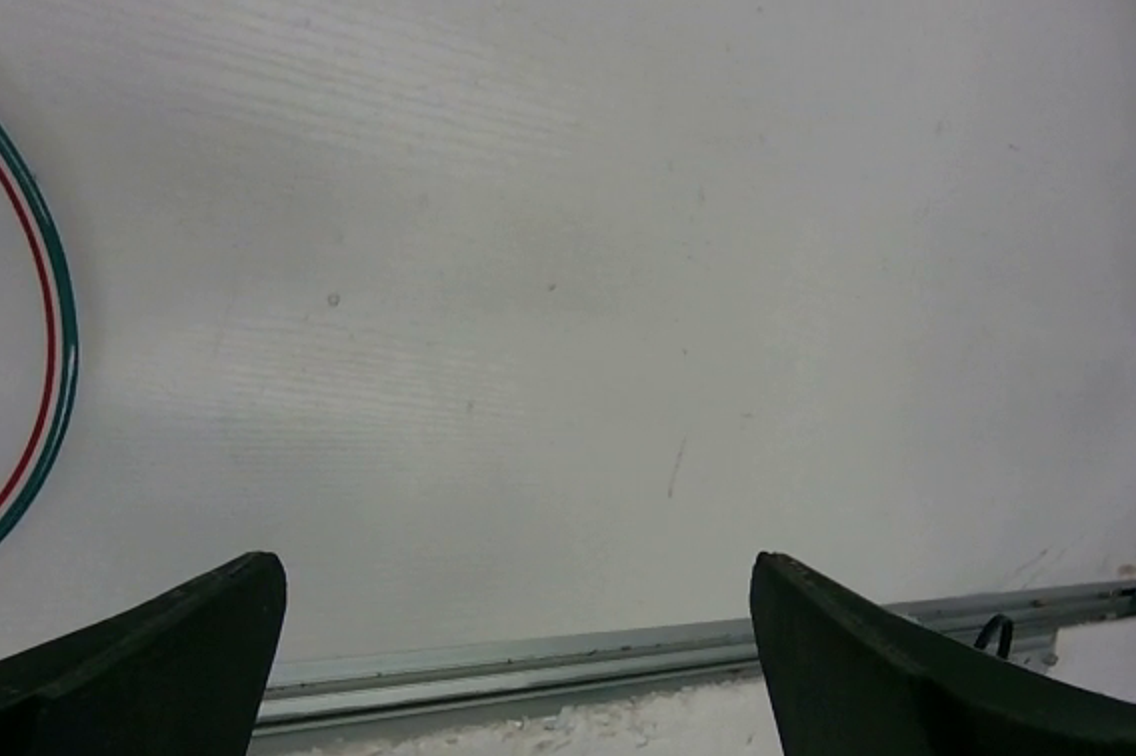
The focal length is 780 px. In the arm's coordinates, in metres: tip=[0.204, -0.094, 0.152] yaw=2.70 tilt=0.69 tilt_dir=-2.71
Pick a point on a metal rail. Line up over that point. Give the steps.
Metal rail: pixel (701, 649)
Going straight down, the gripper lands at: (322, 387)
Error right in the image ≈ 0.187 m
Error up in the image ≈ -0.171 m
Image right, in the arm's axes = (cos(yaw), sin(yaw)) = (cos(2.70), sin(2.70)) = (-0.904, 0.427)
Image up, in the arm's axes = (-sin(yaw), cos(yaw)) = (-0.427, -0.904)
Move = error right × image right + error up × image up = 0.187 × (-0.904, 0.427) + (-0.171) × (-0.427, -0.904) = (-0.096, 0.234) m
Target = tip + move = (0.204, -0.094) + (-0.096, 0.234) = (0.108, 0.140) m
Distance to move = √((-0.096)² + 0.234²) = 0.253 m
Lined up already (within 0.02 m)? 0.253 ≥ 0.02, so no
